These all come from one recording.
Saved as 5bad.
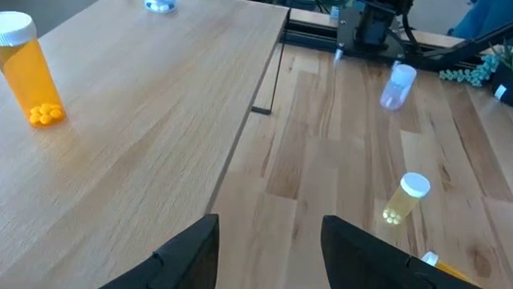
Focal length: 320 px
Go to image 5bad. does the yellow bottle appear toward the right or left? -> right
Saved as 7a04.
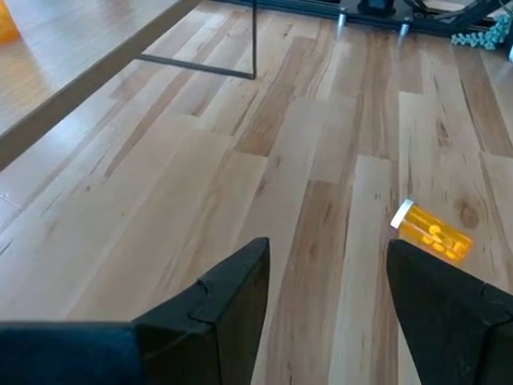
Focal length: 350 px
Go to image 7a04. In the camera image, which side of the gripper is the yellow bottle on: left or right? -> right
